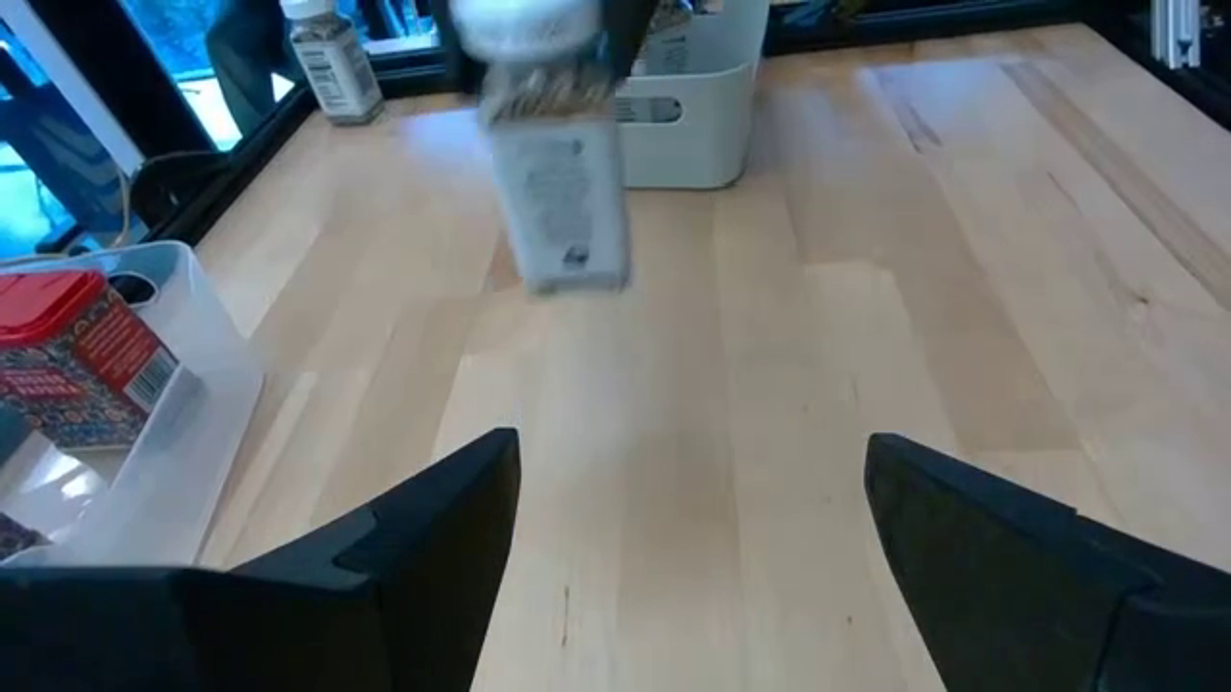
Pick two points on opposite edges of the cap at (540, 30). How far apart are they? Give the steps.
Real span ≈ 4.0 cm
Opposite edges: (458, 30), (599, 30)
Span in pixels = 599 - 458 = 141 px
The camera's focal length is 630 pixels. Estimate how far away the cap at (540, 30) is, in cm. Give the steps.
Distance = focal length × real span / span in pixels = 630 × 4.0 / 141 = 17.9 cm
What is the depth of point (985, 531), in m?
0.074
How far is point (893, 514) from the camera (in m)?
0.095
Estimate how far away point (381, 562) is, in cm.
6.2
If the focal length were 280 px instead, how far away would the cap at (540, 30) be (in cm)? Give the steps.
Distance = focal length × real span / span in pixels = 280 × 4.0 / 141 = 7.9 cm
